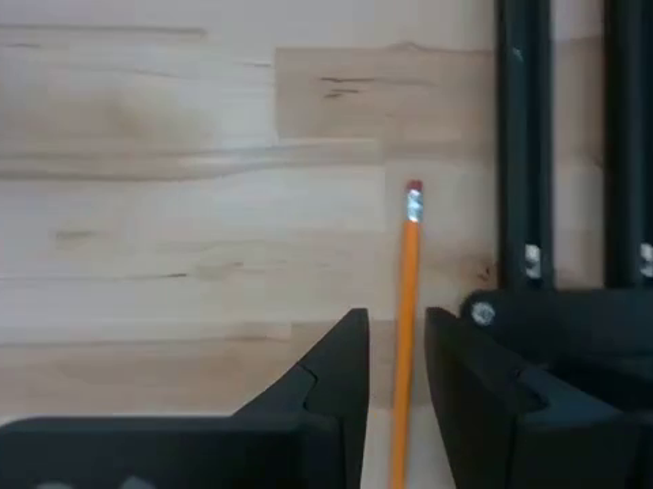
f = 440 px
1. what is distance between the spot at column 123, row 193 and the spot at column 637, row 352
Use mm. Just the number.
253
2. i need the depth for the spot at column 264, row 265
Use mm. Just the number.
221
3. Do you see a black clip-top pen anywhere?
no
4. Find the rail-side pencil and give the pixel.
column 408, row 299
